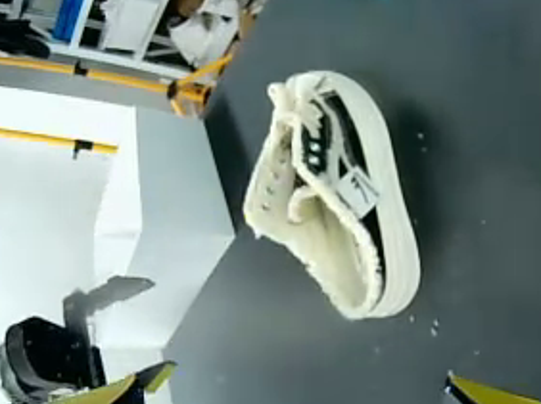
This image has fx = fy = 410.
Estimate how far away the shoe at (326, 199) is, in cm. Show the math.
True span ≈ 13.3 cm
Edges: (249, 220), (397, 181)
Span in pixels = sqrt((397 - 249)^2 + (220 - 181)^2) = 153 px
Distance = focal length * true span / span in pixels = 410 * 13.3 / 153 = 35.6 cm
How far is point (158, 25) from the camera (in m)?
2.315
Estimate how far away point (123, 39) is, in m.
2.026
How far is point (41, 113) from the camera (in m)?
1.909
